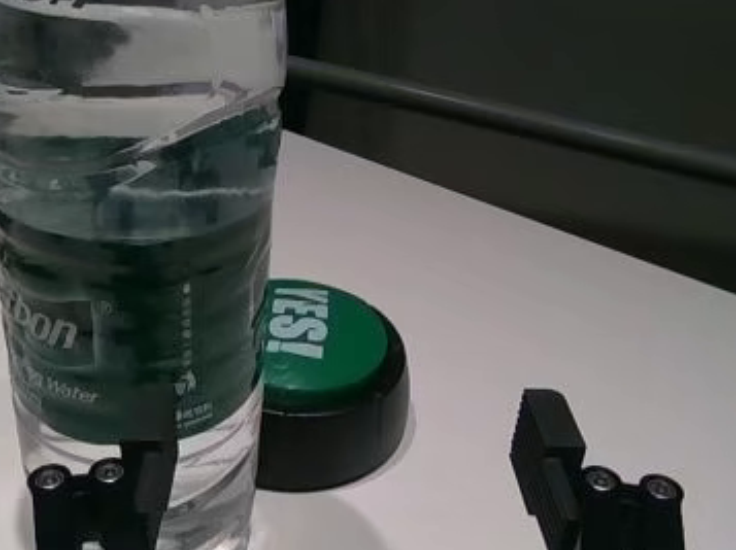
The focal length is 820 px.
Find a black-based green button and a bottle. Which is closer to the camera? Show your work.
Black-based green button: pixel (326, 377), depth ≈ 27.2 cm
Bottle: pixel (124, 176), depth ≈ 15.2 cm
Comparison: 15.2 < 27.2
Closer to the camera: bottle
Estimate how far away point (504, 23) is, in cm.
79.9
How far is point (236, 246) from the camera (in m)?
0.173
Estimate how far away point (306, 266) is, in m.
0.395
